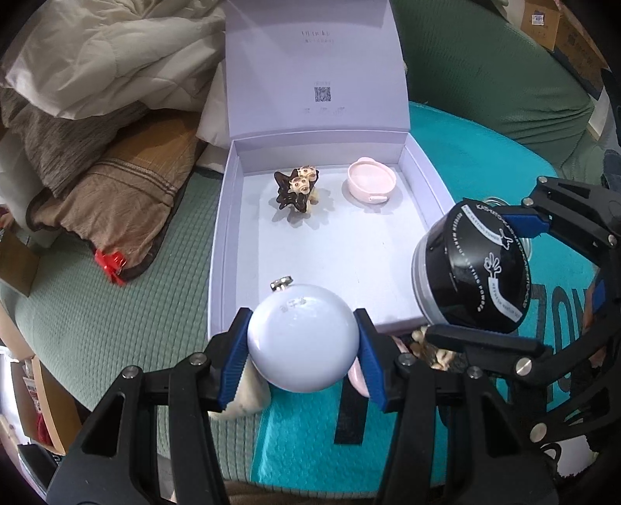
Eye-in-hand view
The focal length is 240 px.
I need to know if the cream jar @ (248,400) is closer than 10 centimeters to the camera. Answer in JSON.
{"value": false}
I need to know if the pale lilac round compact @ (300,336) is closer than 4.4 centimeters to the camera. Answer in JSON.
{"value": false}
I need to know if the box lid @ (316,65) is closer than 40 centimeters to the camera. Answer in JSON.
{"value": true}
I need to know if the teal mat @ (465,163) is closer than 60 centimeters to the camera. Answer in JSON.
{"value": true}
I need to know if the pink round case @ (370,180) is closer than 17 centimeters to the camera. Answer in JSON.
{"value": false}
I need to know if the open lilac box @ (229,248) is closer than 9 centimeters to the camera. Answer in JSON.
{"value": false}
Is it the case that the point at (207,435) is closer to the camera than the point at (422,158)? Answer in JSON.
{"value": true}
Estimate the distance between the camera and the point at (457,386). Give it in centimeters. Answer in JSON.
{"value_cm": 6.2}
